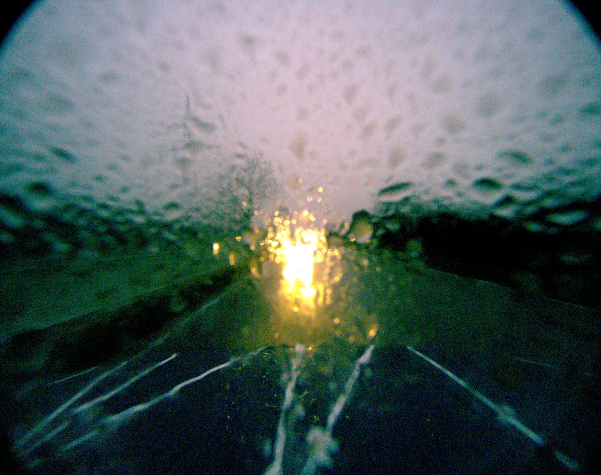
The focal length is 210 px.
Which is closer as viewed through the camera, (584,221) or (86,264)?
(584,221)

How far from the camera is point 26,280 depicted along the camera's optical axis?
94.3 ft

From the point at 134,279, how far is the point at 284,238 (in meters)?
37.7

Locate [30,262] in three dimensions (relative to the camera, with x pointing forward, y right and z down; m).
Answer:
(50.89, -65.53, 5.41)

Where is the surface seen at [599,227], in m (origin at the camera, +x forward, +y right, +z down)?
(8.53, 12.04, -0.49)

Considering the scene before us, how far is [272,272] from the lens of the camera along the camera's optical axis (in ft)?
33.4

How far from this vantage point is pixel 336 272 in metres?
9.84

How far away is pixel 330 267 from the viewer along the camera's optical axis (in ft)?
35.9

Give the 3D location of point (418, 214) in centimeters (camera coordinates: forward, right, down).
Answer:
(2269, 1259, -276)

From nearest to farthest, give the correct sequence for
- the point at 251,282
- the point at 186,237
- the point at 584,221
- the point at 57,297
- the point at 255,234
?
the point at 251,282
the point at 584,221
the point at 57,297
the point at 255,234
the point at 186,237

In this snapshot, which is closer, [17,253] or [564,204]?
[564,204]

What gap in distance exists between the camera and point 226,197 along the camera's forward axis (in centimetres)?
2577

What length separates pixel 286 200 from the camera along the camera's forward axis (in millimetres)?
26461

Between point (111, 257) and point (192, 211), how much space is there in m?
42.0

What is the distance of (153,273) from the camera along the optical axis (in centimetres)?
3202

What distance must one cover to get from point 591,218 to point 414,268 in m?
6.82

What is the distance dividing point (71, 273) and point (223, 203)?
3187 cm

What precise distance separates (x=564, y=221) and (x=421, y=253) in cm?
862

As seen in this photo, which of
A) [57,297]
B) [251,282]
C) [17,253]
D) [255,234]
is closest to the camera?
[251,282]

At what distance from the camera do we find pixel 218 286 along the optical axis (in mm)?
7356

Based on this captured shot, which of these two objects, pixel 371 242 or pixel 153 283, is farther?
pixel 371 242

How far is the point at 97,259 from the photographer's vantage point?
56446 mm

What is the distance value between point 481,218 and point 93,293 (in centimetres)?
3339
